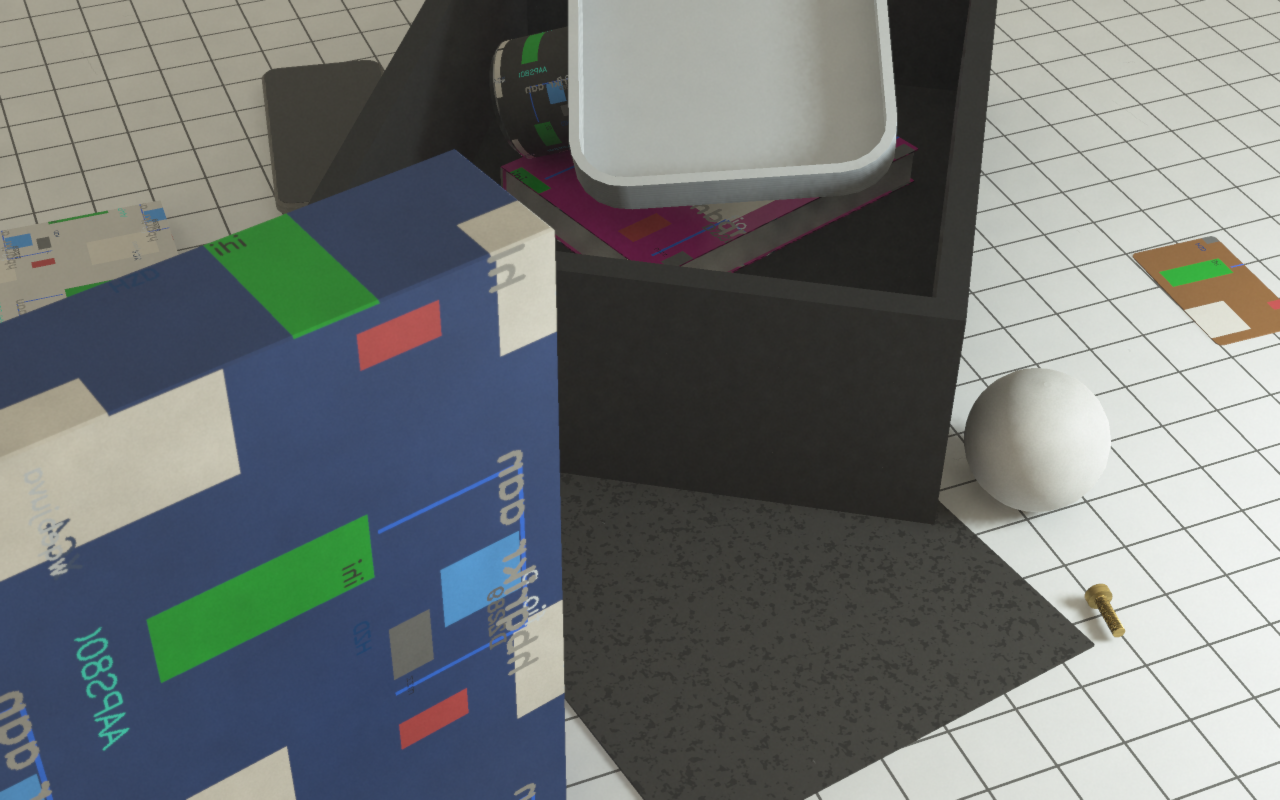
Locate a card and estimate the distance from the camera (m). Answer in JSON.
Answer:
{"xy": [1214, 289], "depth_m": 1.020}

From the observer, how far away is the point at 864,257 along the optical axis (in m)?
1.032

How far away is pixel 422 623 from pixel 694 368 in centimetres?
25.7

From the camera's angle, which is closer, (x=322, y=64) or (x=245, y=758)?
(x=245, y=758)

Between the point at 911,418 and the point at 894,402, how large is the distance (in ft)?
0.038

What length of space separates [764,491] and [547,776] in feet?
0.702

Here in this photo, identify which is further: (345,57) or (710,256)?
(345,57)

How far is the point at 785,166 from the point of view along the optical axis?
94.0cm

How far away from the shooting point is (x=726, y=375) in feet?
2.767

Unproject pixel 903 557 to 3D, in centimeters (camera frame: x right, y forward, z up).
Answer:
(12.0, 86.0, -7.2)

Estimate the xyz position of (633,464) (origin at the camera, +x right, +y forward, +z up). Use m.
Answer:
(-0.003, 0.889, -0.030)

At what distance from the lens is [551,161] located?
1.060m

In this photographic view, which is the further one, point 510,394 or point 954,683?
point 954,683

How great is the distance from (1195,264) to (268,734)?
2.077 feet

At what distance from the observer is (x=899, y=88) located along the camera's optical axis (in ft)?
3.833

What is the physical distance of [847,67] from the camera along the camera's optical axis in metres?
0.961

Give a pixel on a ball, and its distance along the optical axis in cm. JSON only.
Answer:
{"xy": [1037, 439], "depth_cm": 84.3}

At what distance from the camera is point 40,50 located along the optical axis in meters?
1.200

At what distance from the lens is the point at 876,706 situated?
793 millimetres
